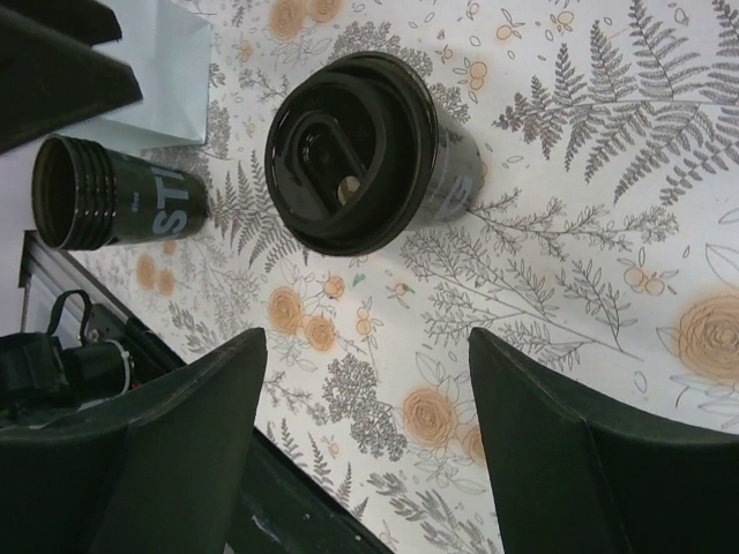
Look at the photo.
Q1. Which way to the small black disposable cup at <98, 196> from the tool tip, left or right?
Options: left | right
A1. left

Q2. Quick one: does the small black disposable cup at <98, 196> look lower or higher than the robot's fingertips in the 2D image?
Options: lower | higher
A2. higher

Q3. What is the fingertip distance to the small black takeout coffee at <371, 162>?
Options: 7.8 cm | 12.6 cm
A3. 7.8 cm

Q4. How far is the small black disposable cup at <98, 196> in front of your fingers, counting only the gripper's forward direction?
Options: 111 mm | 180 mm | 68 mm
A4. 180 mm

